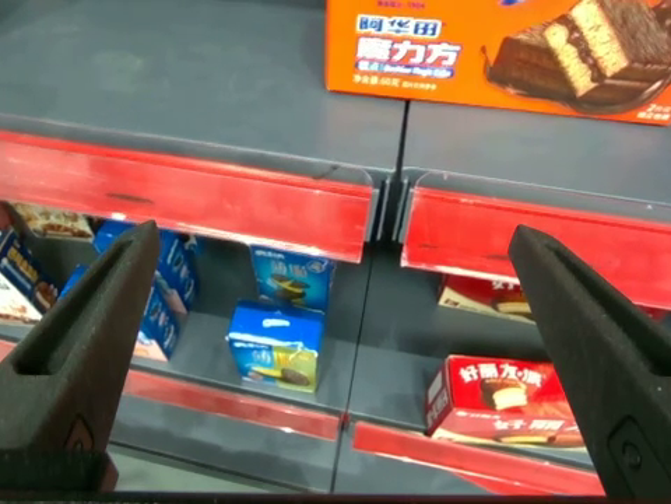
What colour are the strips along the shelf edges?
The strips along the shelf edges are red.
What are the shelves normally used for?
Storing and displaying goods
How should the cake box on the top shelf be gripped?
Gently, without crushing it
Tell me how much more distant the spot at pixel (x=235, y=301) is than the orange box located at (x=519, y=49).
0.400 m
